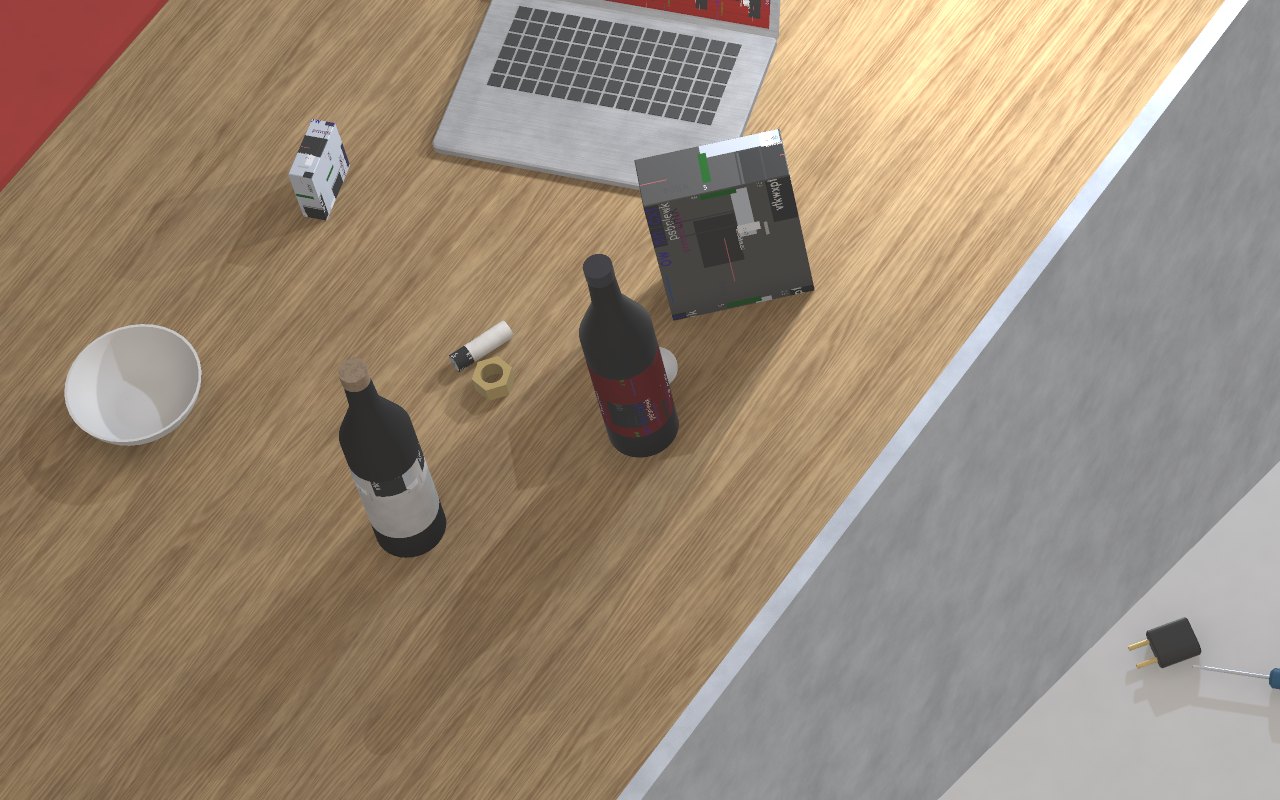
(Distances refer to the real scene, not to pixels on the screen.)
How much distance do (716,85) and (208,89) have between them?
0.58m

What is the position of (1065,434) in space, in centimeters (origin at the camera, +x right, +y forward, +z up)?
(44.1, 495.6, -3.6)

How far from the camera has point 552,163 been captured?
5216mm

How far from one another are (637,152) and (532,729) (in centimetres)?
71.0

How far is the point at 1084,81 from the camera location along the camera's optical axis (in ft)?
17.00

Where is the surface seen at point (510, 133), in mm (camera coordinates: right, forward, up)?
(-142, 5247, 292)

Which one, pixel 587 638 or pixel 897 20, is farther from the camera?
pixel 897 20

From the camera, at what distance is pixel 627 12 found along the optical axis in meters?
5.31

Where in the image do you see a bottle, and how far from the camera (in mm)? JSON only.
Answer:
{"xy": [625, 366], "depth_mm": 4862}

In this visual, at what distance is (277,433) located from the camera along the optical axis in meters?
5.09

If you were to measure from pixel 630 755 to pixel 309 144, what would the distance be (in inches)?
32.20

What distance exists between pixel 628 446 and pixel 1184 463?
2.258ft

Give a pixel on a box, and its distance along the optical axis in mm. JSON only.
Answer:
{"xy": [724, 224], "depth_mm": 4964}

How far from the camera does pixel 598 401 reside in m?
4.96

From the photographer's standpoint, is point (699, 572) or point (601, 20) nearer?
point (699, 572)

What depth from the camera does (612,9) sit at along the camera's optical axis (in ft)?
17.45

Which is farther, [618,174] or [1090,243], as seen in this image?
[618,174]

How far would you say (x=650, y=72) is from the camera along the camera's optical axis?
5.26 metres

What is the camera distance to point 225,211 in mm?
5264
